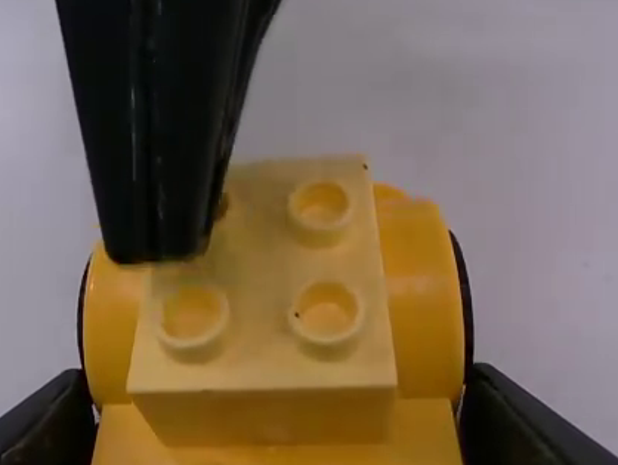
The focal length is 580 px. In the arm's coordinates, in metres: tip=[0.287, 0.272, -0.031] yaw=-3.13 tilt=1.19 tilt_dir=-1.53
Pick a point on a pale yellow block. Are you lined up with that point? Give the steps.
Pale yellow block: at (265, 344)
Going straight down, the gripper lands at: (279, 400)
Error right in the image: about 0.000 m
Error up in the image: about -0.003 m
Image right, in the arm's axes = (cos(yaw), sin(yaw)) = (cos(-3.13), sin(-3.13)) = (-1.000, -0.012)
Image up, in the arm's axes = (-sin(yaw), cos(yaw)) = (0.012, -1.000)
Move = error right * image right + error up * image up = 0.000 * (-1.000, -0.012) + (-0.003) * (0.012, -1.000) = (0.000, 0.003) m
Goal = tip + move = (0.287, 0.272) + (0.000, 0.003) = (0.287, 0.275) m
Length of the move = sqrt(0.000^2 + 0.003^2) = 0.003 m
Lined up (within 0.02 m)? 0.003 < 0.02, so yes
